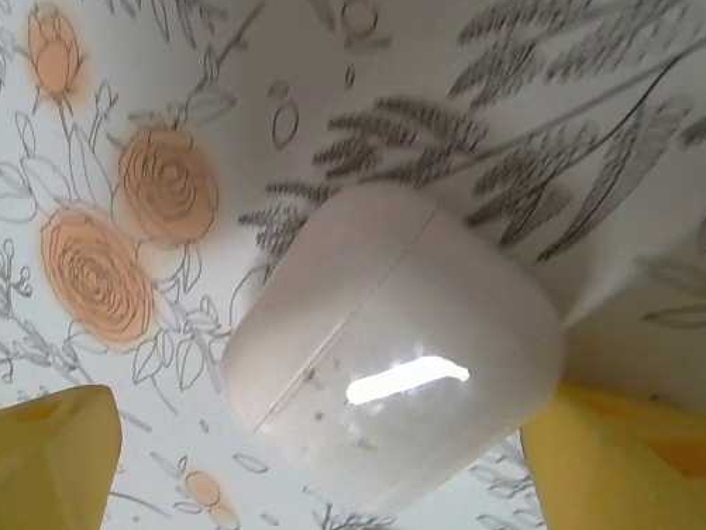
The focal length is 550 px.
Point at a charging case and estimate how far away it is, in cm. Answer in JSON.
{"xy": [395, 353], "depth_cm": 7.9}
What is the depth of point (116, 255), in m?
0.13
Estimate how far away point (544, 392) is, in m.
0.08
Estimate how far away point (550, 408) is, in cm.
8.4
